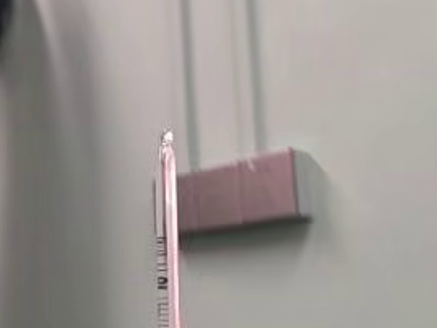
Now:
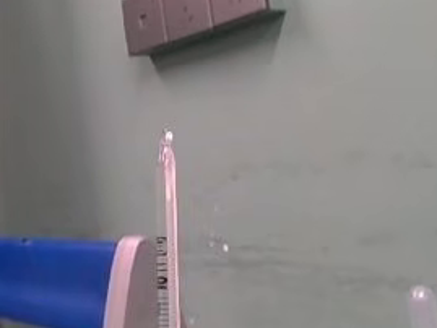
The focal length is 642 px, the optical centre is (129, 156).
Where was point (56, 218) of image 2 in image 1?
out of view
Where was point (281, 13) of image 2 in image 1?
[308, 219]
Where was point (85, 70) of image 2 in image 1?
[109, 238]
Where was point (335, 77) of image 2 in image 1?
[359, 287]
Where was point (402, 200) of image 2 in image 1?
out of view
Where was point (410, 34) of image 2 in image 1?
[434, 259]
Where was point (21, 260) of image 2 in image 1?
out of view
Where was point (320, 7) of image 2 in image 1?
[347, 218]
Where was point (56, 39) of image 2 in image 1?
[83, 203]
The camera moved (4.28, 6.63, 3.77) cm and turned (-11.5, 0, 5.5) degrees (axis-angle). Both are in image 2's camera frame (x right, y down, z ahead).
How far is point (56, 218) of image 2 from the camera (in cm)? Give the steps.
In image 1: out of view, so can't triangulate
Depth by eye ≈ 121.5 cm
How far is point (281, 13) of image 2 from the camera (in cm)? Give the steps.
In image 1: (308, 219)
Lens distortion: small
Corrected for the turn = (308, 219) rotated by (11.5, 0, -5.5) degrees = (308, 72)
Disparity in y = 72 - 13 = 59 px
Pixels from centre = 72 - 156 = -84 px
Depth = (focal length · move down - pixels from centre · move ahead) / disparity = (642 · 6.63 - (-84) · 3.77) / 59 = (4256.46 - (-316.68)) / 59 = 4573.14 / 59 = 77.5 cm
